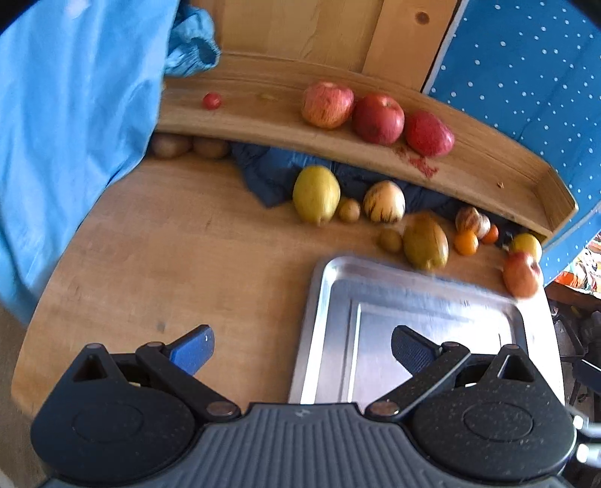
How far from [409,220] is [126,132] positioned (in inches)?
15.48

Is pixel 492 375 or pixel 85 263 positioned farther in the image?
pixel 85 263

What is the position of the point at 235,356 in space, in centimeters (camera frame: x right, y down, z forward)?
(-5.8, 8.2, 22.3)

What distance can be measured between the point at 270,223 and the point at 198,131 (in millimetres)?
149

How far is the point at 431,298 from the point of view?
11.44 inches

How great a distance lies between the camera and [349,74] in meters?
0.31

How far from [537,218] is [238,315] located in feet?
1.53

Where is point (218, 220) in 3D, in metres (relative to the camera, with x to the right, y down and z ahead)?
(-0.095, -0.044, 0.299)

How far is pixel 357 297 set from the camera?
275 millimetres

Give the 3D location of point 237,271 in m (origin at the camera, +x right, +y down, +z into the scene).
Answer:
(-0.065, 0.011, 0.270)

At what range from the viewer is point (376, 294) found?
281 millimetres

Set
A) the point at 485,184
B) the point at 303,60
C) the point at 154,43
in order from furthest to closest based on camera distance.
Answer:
the point at 485,184 > the point at 303,60 > the point at 154,43

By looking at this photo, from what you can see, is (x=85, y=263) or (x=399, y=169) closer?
(x=85, y=263)

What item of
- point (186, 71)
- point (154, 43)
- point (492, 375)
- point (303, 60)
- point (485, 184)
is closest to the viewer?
point (492, 375)

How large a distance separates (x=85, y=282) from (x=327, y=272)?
0.26 m

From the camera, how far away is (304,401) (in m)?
0.20

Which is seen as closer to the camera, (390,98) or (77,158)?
(77,158)

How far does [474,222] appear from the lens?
1.074 ft

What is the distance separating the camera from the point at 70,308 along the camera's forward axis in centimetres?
20.5

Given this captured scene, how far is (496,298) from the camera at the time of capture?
295 millimetres

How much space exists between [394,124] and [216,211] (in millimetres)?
236

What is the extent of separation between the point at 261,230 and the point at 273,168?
0.08 meters

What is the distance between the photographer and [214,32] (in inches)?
10.98
